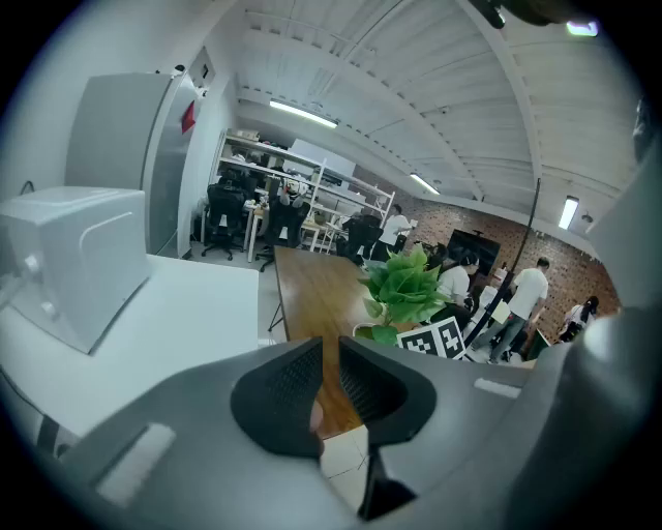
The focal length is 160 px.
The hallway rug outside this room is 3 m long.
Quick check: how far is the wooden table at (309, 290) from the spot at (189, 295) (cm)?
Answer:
Around 44.0 centimeters
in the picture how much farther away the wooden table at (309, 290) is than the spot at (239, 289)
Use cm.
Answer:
Around 20.1 centimeters
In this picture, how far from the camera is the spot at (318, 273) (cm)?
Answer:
Around 84.0 centimeters
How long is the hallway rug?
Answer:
The hallway rug is 3 m long.
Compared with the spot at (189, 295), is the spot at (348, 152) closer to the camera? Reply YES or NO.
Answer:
NO
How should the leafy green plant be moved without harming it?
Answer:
Hold it by its pot and keep it upright, rather than pulling on the leaves.
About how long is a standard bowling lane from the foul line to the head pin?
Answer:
About 18 metres (60 feet)
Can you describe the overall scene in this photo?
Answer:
This is a wide, fisheye view of a workspace with a white ceiling, shelves, office chairs and a brick wall. Several people are standing or sitting in the background, and a leafy green plant is near the middle. The dark jaws of a gripper are at the bottom.
